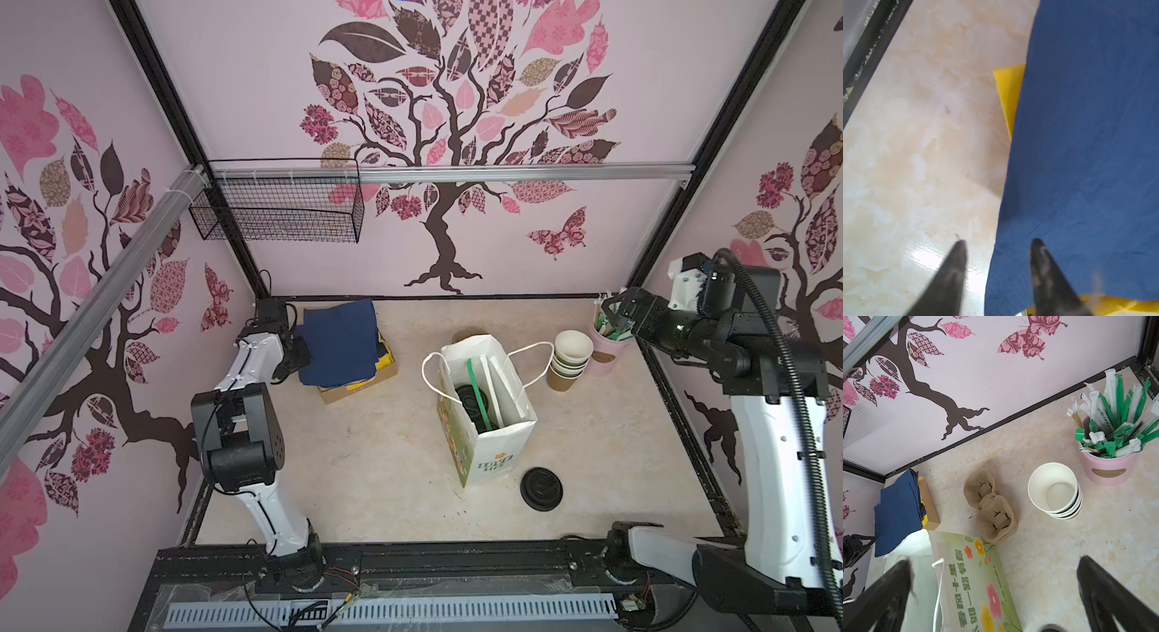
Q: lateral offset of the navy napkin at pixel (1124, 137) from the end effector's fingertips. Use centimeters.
9.6 to the right
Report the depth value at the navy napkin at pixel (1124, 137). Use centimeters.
13.1
